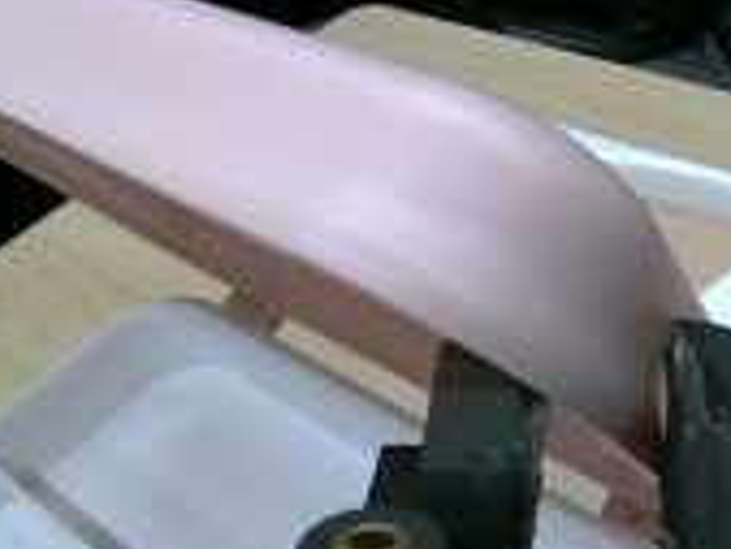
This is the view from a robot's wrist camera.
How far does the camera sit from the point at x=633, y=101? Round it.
That's 22 inches.
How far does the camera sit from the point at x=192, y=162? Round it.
That's 4 inches.
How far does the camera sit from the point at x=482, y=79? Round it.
That's 24 inches.
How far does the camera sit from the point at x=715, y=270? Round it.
That's 17 inches.
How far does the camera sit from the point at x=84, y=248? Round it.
That's 23 inches.
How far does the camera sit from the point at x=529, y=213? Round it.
That's 3 inches.
